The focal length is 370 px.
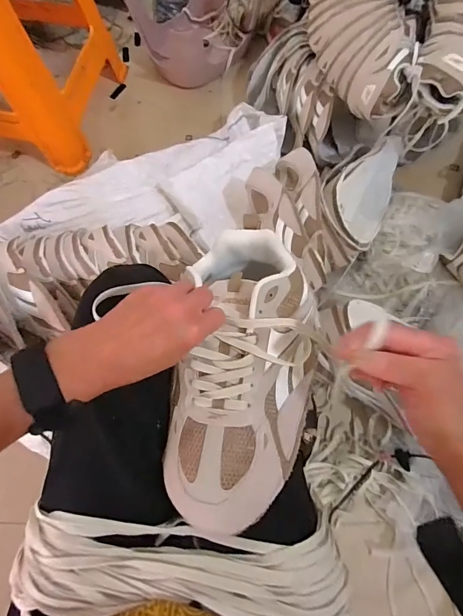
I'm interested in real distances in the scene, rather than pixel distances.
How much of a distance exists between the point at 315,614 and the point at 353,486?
1.261 feet

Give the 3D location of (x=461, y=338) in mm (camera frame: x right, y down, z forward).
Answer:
(407, 50, 698)

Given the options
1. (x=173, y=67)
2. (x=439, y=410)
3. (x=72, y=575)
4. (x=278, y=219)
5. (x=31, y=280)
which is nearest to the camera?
(x=439, y=410)

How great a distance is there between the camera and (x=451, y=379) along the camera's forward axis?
0.885 feet

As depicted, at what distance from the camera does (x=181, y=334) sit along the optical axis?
275 millimetres

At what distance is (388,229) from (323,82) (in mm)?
337

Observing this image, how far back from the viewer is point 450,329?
705mm

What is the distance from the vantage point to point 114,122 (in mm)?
924

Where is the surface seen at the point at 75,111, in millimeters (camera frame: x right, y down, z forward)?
(-355, -448, 785)

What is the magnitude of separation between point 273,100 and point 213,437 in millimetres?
799

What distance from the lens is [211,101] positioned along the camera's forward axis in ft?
3.029

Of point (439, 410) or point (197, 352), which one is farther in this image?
point (197, 352)

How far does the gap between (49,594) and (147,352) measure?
0.232 m

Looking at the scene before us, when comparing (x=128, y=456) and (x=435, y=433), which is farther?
(x=128, y=456)

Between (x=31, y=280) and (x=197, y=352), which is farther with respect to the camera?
(x=31, y=280)

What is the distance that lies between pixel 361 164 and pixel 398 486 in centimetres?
58.9

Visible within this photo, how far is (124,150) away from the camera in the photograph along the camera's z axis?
97.1 cm

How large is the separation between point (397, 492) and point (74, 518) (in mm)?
547

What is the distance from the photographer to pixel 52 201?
0.690m

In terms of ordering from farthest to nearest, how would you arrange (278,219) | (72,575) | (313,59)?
(313,59) → (278,219) → (72,575)

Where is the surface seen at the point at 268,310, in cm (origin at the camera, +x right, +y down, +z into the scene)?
(3.3, 0.1, 35.1)

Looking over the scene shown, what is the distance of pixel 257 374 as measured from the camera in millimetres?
350

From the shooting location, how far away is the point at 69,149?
0.816 m
